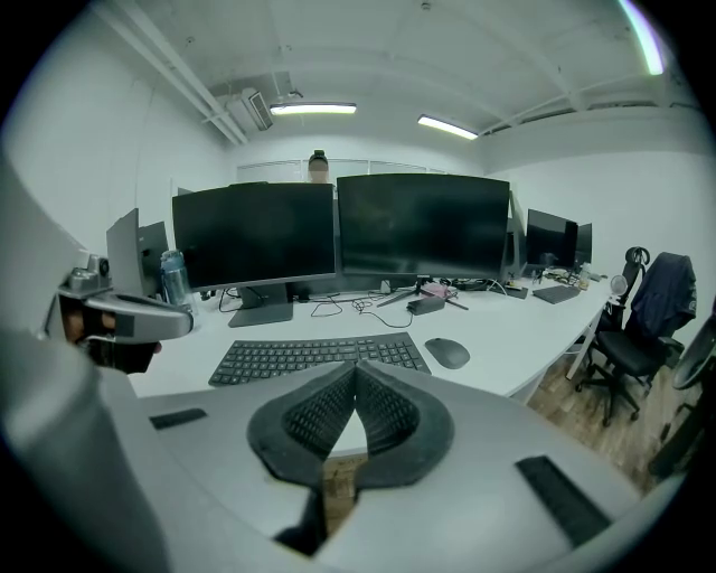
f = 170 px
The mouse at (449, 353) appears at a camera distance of 31 centimeters.
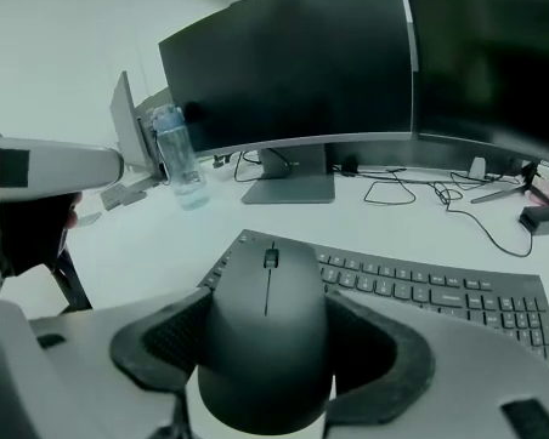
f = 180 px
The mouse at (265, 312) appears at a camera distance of 10 centimeters.
